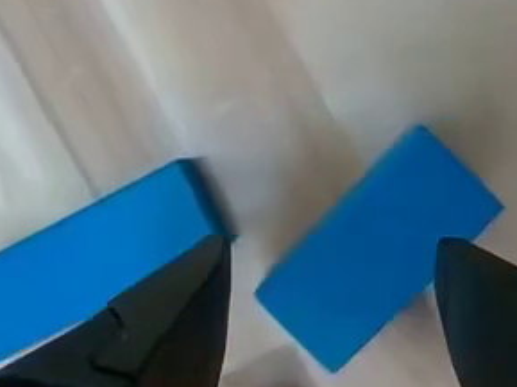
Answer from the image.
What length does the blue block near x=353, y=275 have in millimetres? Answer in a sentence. My estimate is 59 mm.
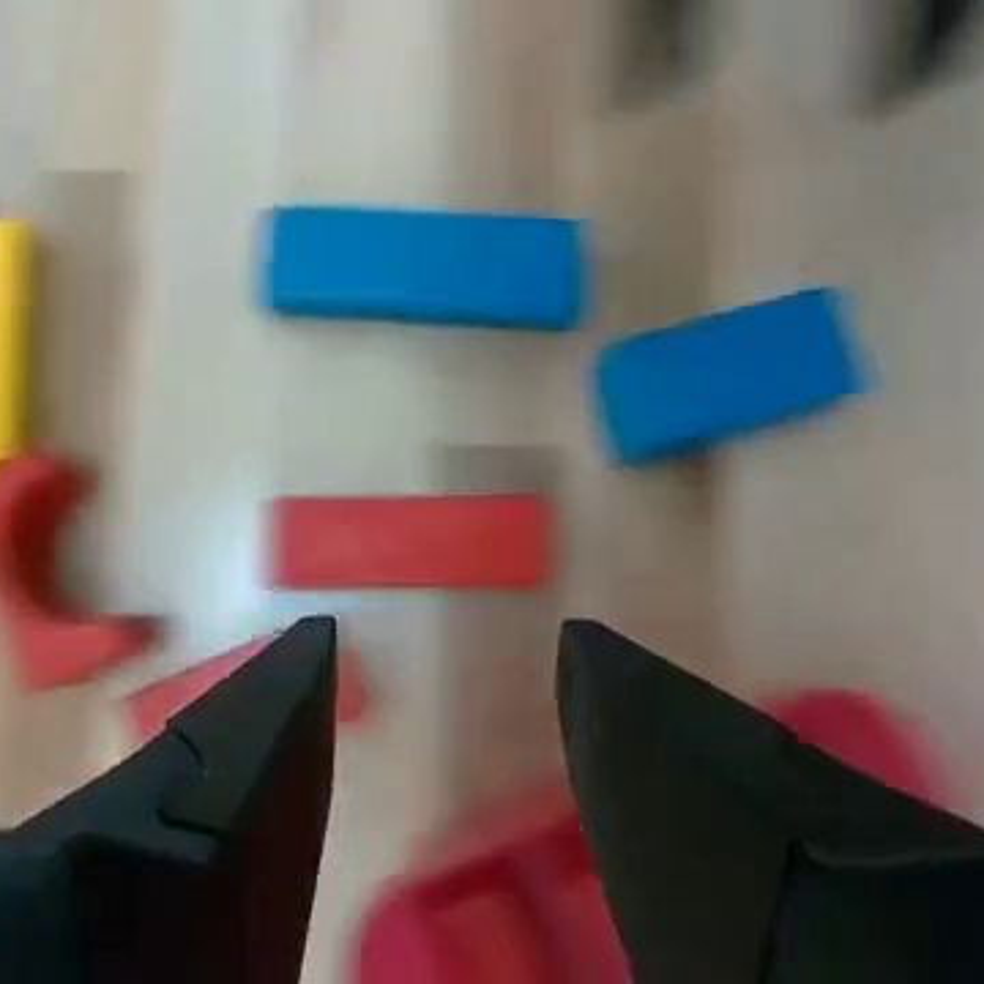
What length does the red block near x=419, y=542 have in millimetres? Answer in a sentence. My estimate is 74 mm.
